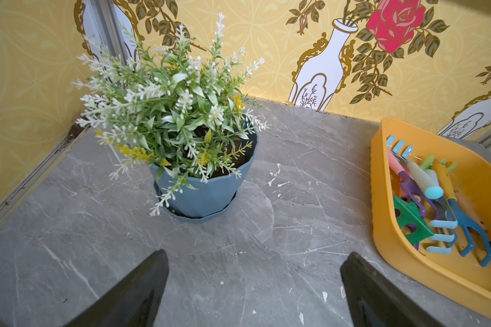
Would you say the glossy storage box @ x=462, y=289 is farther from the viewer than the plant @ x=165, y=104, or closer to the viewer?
farther
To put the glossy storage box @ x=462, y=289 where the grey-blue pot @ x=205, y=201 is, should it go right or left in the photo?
left
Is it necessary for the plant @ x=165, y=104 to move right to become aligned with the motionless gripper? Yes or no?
yes
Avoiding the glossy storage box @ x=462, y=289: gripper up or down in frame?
up
